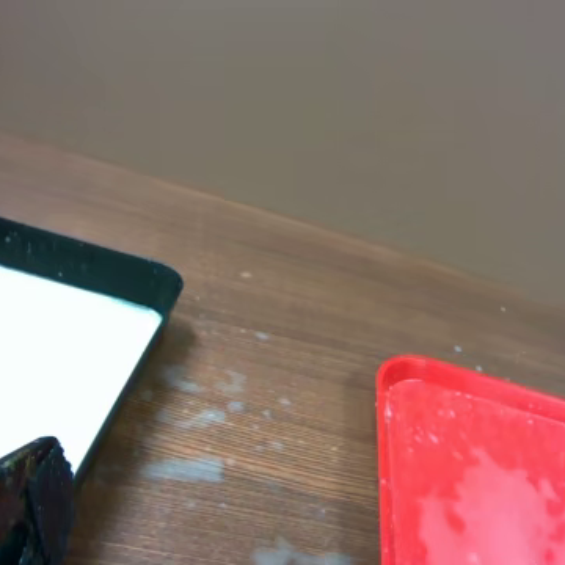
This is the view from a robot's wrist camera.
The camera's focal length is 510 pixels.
(1) From fingertips to the red tray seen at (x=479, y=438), what's the distance? Roughly is fine.
Solution: 31 cm from the fingertips.
(2) What distance is the white plate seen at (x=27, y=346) from the robot's fingertips? Roughly is fine.
Solution: 29 cm away.
